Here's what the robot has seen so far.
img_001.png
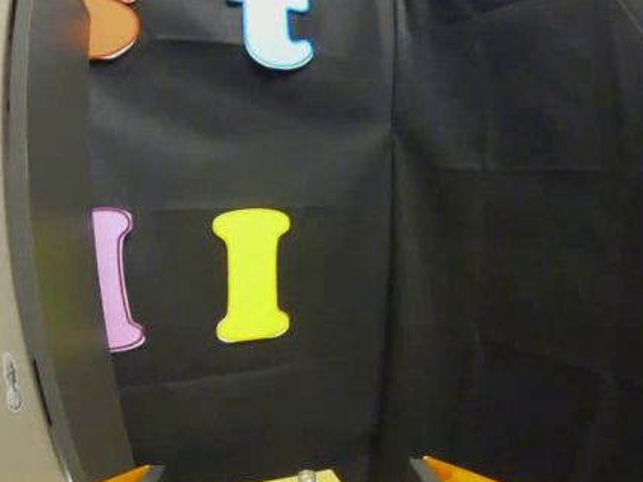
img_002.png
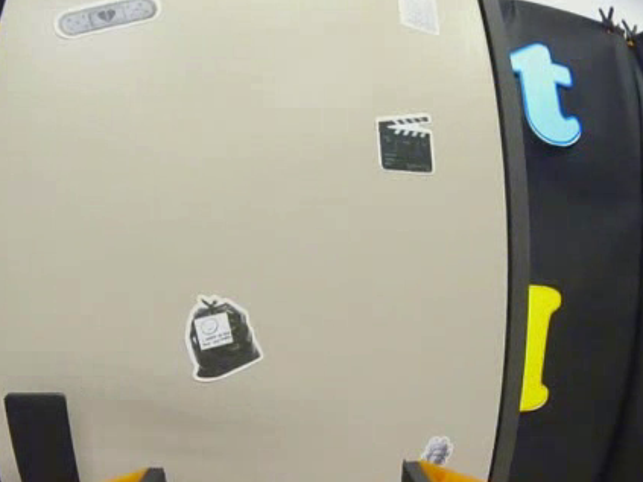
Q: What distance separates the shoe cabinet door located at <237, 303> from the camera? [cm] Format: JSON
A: {"answer_cm": 28.3}
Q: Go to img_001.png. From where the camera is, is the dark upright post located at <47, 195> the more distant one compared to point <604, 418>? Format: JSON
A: {"answer": false}
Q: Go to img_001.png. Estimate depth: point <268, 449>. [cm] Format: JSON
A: {"answer_cm": 106.9}
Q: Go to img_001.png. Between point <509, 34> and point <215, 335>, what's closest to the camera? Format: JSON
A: {"answer": "point <509, 34>"}
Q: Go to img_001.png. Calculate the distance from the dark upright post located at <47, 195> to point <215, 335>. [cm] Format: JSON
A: {"answer_cm": 64.8}
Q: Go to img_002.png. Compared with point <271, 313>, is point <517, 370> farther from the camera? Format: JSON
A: {"answer": true}
